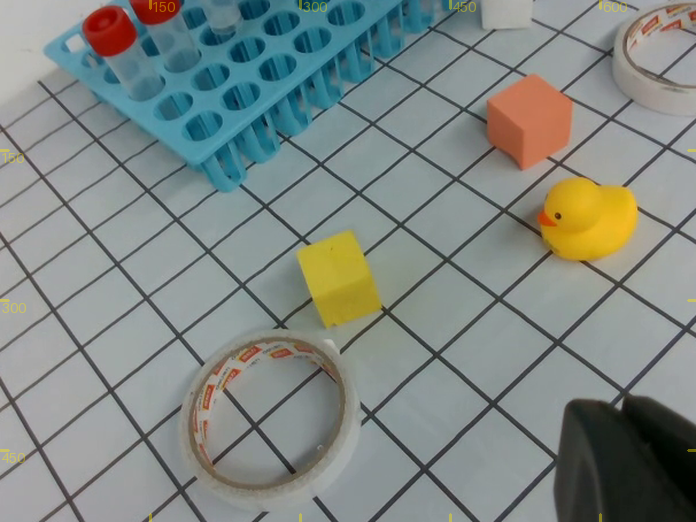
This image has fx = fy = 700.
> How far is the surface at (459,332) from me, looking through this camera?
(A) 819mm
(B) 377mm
B
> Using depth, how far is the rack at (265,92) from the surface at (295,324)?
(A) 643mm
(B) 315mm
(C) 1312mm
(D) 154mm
D
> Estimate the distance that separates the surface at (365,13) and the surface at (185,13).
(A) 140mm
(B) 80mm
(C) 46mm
A
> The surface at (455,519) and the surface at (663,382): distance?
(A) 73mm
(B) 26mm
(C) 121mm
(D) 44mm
C
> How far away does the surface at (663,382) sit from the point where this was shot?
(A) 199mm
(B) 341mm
B
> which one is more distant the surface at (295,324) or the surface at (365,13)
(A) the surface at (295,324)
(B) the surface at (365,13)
B
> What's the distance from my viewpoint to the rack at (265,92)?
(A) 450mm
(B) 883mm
A
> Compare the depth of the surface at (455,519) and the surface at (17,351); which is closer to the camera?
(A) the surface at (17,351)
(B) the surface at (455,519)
B
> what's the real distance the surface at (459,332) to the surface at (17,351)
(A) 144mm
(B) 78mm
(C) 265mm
C
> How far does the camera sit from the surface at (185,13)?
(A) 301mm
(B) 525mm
B
